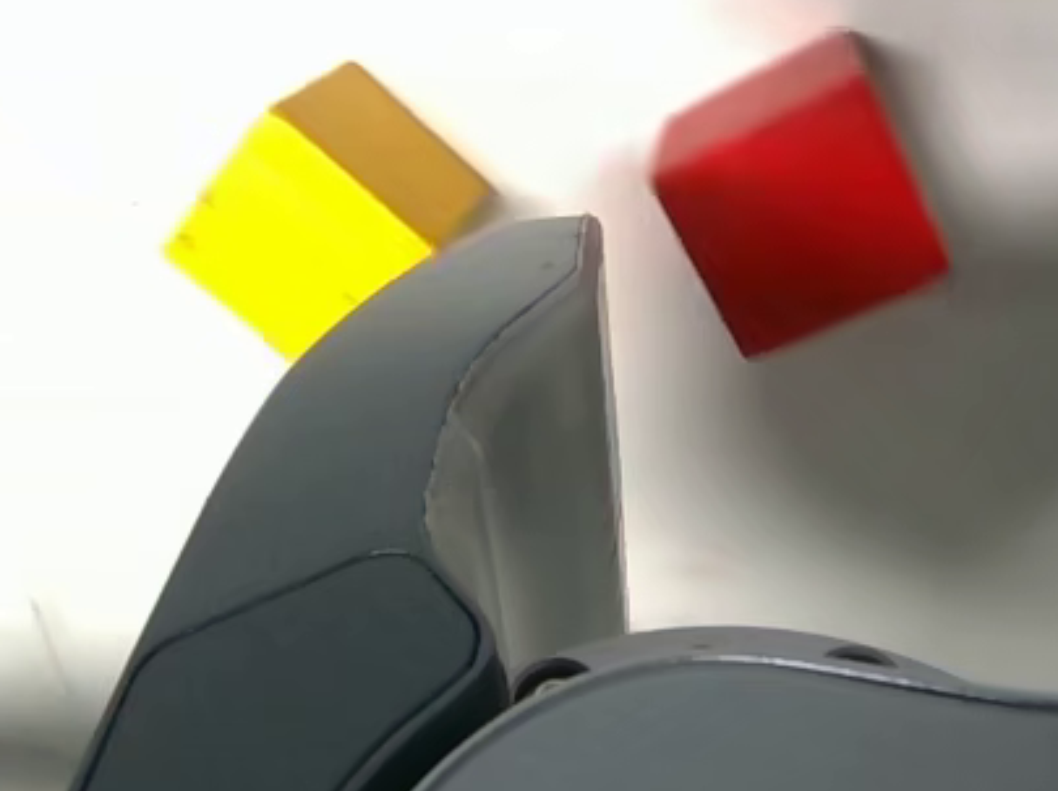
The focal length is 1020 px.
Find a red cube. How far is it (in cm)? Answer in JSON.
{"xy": [787, 189], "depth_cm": 17.3}
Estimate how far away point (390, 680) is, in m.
0.066
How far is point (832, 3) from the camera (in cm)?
19.6
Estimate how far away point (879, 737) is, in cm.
5.6
